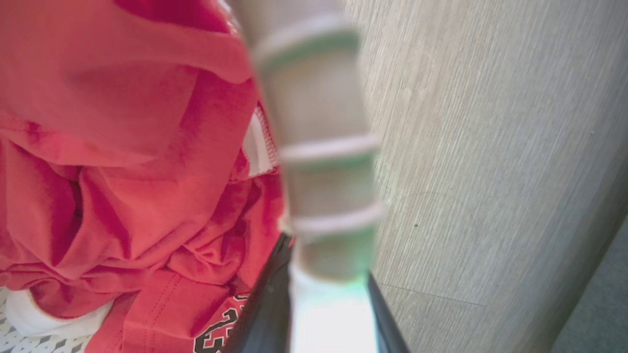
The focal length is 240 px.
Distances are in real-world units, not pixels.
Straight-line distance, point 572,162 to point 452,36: 11.5 centimetres.
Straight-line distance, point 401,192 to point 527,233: 9.3 centimetres.
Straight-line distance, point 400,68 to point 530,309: 20.4 centimetres.
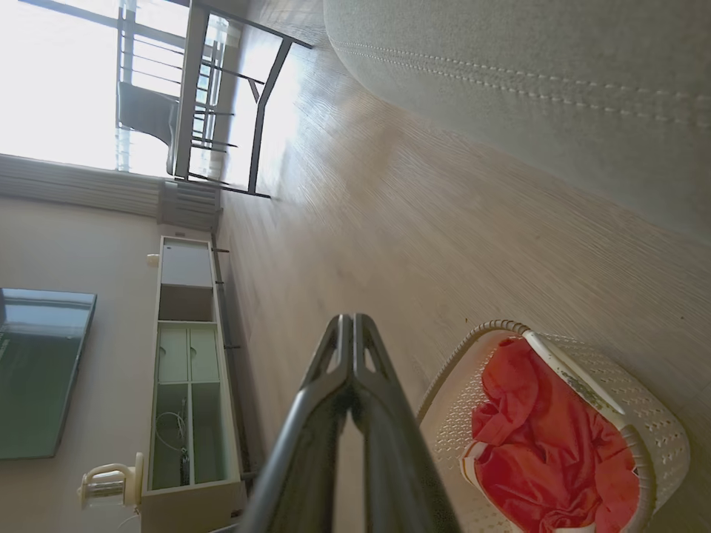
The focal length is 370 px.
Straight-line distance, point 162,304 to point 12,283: 111.7 centimetres.
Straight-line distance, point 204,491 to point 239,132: 224.9 centimetres.
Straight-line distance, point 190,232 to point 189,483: 242.3 centimetres.
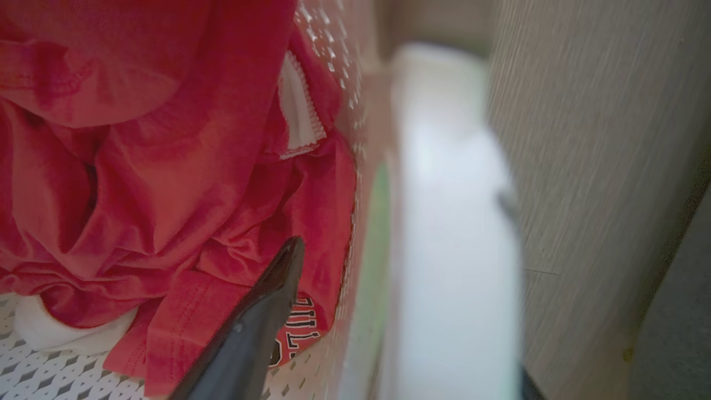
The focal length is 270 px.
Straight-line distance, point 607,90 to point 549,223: 7.8 centimetres.
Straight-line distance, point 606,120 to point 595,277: 11.4 centimetres.
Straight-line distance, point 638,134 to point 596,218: 5.1 centimetres.
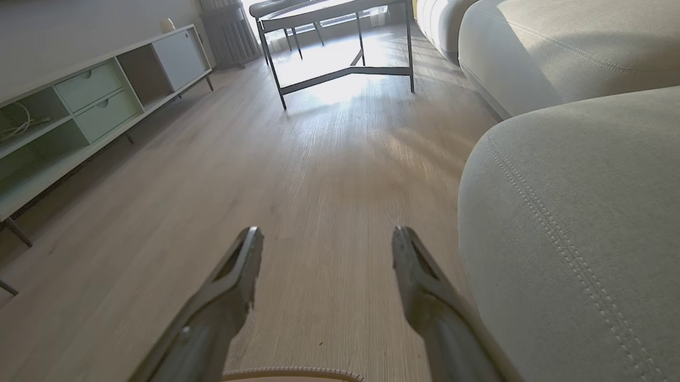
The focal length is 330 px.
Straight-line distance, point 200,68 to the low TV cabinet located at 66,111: 117.0 centimetres.
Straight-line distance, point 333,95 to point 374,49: 84.5 centimetres.
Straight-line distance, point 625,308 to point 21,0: 250.1 centimetres.
